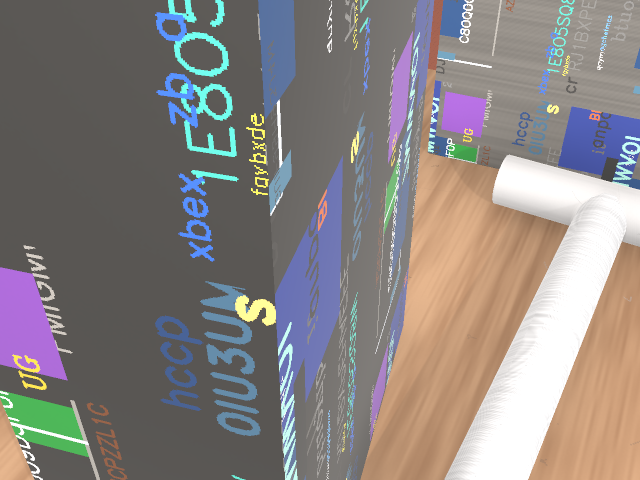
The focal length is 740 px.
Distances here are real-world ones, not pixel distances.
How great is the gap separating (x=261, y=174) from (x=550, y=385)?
8.22 inches

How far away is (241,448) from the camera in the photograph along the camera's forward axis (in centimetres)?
14.0

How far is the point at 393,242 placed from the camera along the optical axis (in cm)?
24.3

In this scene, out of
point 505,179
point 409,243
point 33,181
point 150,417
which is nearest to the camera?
point 33,181

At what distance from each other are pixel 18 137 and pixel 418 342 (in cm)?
24.0

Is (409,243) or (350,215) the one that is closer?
(350,215)

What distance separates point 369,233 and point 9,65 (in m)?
0.108

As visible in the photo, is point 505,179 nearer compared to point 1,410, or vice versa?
point 1,410

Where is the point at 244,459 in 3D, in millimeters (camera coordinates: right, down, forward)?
(-14, 42, 142)

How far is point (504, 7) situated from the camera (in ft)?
1.220

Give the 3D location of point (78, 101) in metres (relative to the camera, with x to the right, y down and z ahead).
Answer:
(-0.032, -0.019, 0.100)

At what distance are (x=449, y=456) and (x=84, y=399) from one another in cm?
17.0

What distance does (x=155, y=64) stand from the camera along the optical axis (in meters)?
0.093

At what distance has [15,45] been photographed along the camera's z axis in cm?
9.7

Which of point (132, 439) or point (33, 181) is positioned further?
point (132, 439)

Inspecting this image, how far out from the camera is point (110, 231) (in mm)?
113

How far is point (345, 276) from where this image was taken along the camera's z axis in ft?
0.549

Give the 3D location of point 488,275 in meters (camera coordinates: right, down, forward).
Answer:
(0.081, 0.017, 0.356)

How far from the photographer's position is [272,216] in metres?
0.104

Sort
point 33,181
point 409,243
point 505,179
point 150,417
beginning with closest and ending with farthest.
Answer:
point 33,181 → point 150,417 → point 409,243 → point 505,179

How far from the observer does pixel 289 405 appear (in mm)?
135

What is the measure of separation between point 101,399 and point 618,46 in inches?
12.30

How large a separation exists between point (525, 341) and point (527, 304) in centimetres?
5.3
